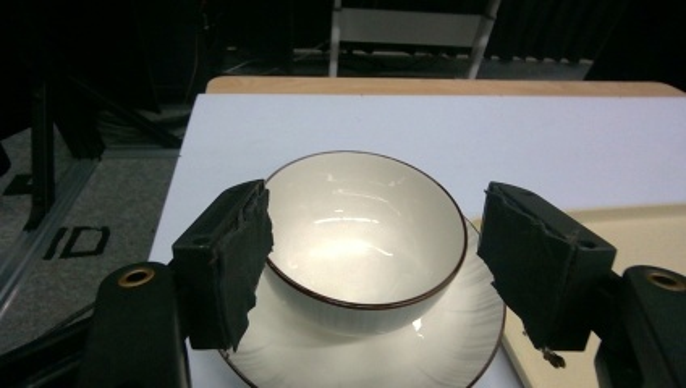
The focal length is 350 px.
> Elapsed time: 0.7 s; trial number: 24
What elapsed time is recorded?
0.7 s
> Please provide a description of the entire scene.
A white bowl with a dark brown rim rests on a matching plate on a white tabletop, between two dark gripper fingers. Part of a cream-coloured, tray-like object lies to the right. Behind the table, the background is mostly dark, and a grey floor with black markings is visible on the left.
> From the camera, how far is the bowl located at (x=364, y=235), in inches? Just the number.
9.7
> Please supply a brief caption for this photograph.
Bowl on a plate between gripper fingers
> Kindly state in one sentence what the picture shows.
The picture shows two dark gripper fingers positioned on either side of a pale, brown-rimmed bowl that sits on a plate on a white table.
